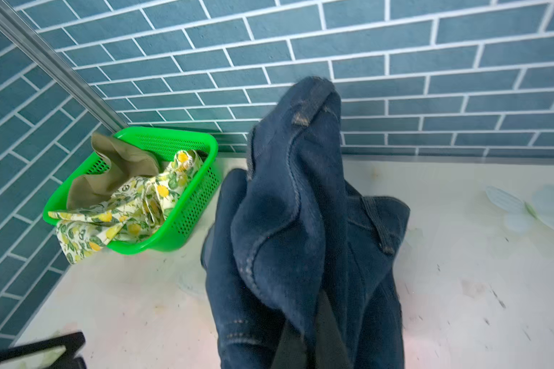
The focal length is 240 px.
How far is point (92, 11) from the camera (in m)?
0.443
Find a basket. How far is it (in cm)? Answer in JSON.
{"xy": [159, 140], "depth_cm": 62.7}
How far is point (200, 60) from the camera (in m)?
0.471
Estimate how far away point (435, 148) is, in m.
0.492
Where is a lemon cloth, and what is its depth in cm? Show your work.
Pixel: (130, 217)
Opposite edges: (60, 243), (189, 182)
Size in pixels = sqrt((189 - 60)^2 + (243 - 182)^2) = 143 px
Actual size ≈ 28.5 cm
Distance from the camera = focal length * actual size / size in pixels = 240 * 28.5 / 143 = 47.8 cm
